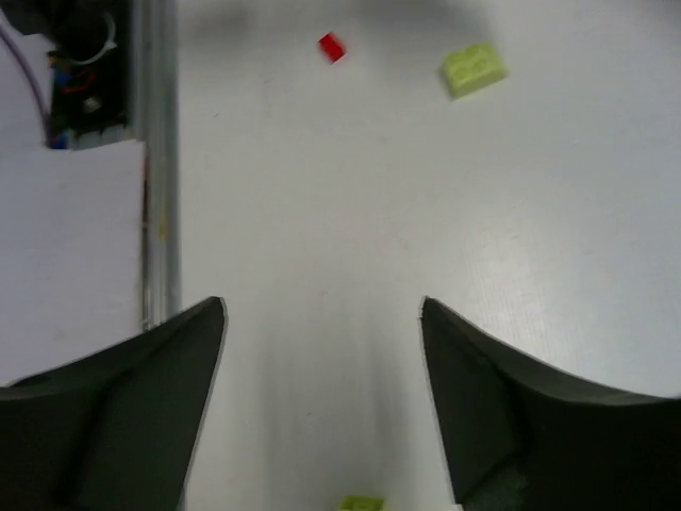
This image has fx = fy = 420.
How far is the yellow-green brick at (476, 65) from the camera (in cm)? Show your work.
Actual size ≈ 4.8 cm
Edges: (447, 79), (499, 56)
Size in the image = √((499 − 447)² + (79 − 56)²) = 57 px
Distance from the camera = focal length × actual size ÷ size in the image = 420 × 4.8 ÷ 57 = 35.4 cm
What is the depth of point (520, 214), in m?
0.328
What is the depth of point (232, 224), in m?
0.386
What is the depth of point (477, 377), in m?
0.093
